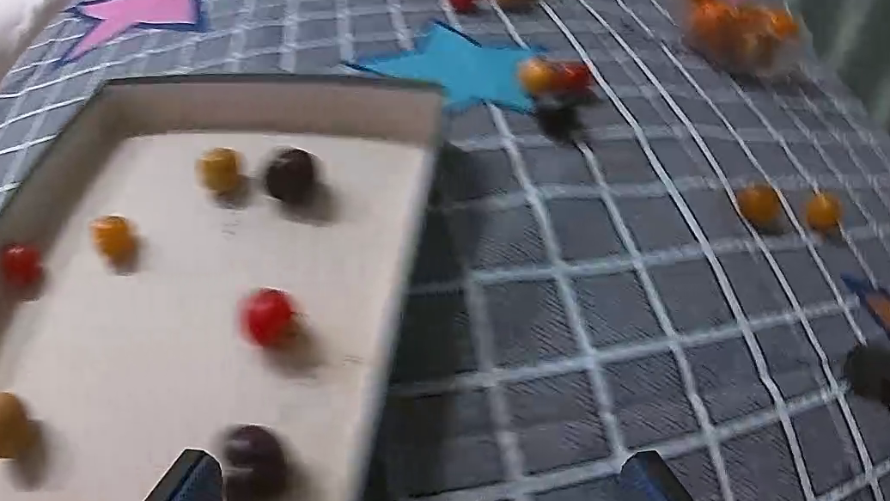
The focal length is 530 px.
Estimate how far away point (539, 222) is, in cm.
23.5
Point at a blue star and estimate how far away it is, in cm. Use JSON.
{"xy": [478, 76], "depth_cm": 30.1}
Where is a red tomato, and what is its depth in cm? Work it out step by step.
Position in the image: (268, 312)
Edge pixels: (269, 289), (269, 347)
Span in pixels = 347 − 289 = 58 px
Actual span ≈ 2.1 cm
Distance from the camera = focal length × actual span ÷ span in pixels = 530 × 2.1 ÷ 58 = 19.2 cm
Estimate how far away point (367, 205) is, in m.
0.237
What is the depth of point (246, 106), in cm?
26.2
